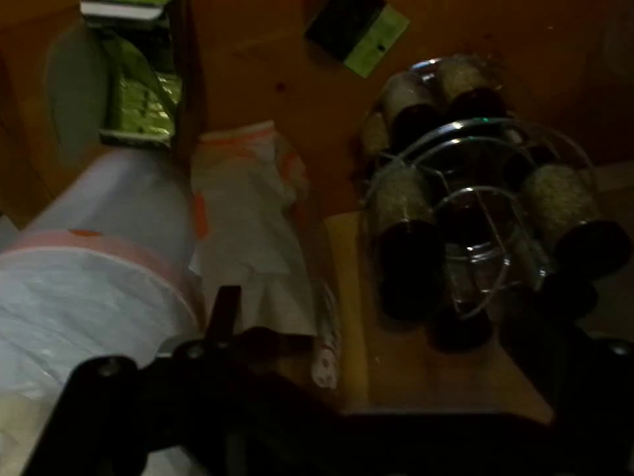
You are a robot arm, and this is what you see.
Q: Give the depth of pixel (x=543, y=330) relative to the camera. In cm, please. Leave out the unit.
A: 13.6
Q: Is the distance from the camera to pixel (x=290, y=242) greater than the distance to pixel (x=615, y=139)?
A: Nope
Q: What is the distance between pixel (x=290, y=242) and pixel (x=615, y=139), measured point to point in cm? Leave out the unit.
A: 38.5
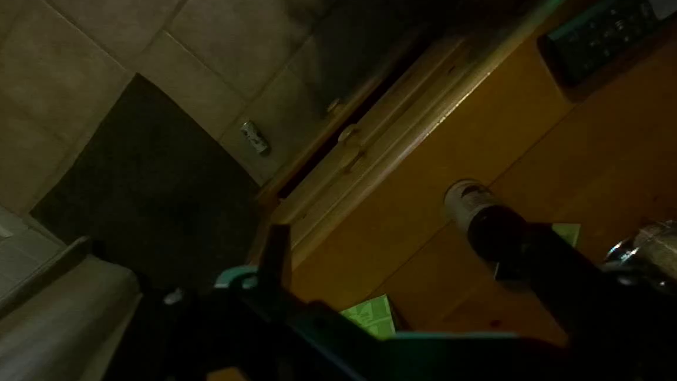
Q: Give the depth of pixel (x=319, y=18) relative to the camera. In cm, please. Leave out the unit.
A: 112.8
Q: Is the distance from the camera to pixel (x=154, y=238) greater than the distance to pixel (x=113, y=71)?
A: Yep
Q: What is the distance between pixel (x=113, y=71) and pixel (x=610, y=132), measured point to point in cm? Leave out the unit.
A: 119.0
